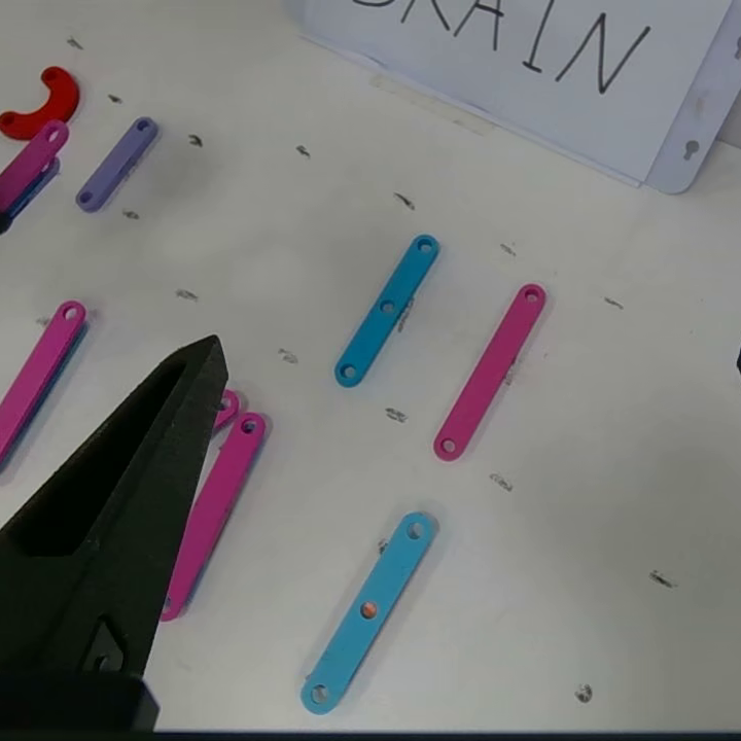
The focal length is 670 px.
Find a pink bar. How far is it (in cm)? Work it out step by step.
Location: (501, 353)
Endpoints: (441, 458), (540, 285)
Apparent span = √((540 − 441)² + (458 − 285)²) = 199 px
Actual span ≈ 13.0 cm
Depth = focal length × actual span ÷ apparent span = 670 × 13.0 ÷ 199 = 43.8 cm
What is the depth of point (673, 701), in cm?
35.3
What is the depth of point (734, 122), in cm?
45.2
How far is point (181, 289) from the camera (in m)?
0.462
